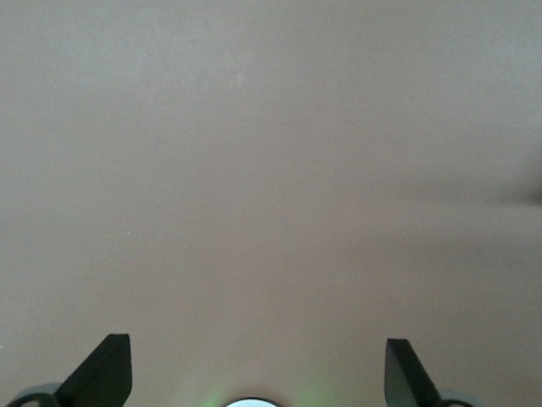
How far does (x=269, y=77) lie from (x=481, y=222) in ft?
1.218

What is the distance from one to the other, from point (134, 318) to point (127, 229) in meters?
0.150

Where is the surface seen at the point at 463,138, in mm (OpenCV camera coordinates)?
(272, -91, 599)

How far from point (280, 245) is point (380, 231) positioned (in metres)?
0.151

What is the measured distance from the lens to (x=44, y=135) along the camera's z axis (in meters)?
0.656

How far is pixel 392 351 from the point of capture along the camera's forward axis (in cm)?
14.1

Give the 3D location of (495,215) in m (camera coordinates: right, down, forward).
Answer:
(0.327, 0.018, 0.616)

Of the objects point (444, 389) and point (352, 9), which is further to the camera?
point (444, 389)

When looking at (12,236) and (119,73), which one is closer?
(119,73)

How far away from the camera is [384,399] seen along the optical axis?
2.279ft

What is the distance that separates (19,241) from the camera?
2.288 ft

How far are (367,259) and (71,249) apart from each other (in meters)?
0.462

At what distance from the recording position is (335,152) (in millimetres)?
619

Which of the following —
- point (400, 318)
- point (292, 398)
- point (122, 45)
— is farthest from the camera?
point (292, 398)

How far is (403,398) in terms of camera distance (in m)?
0.124

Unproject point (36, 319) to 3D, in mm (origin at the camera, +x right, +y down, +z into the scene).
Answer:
(-389, 192, 725)

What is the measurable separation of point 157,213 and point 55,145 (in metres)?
0.184

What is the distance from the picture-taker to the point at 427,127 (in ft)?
1.968

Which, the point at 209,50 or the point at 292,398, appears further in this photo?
the point at 292,398

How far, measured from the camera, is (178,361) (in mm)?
716

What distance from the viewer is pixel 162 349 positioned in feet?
2.343

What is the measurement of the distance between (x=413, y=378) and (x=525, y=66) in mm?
594

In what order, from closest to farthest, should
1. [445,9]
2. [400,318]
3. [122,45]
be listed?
[445,9] < [122,45] < [400,318]
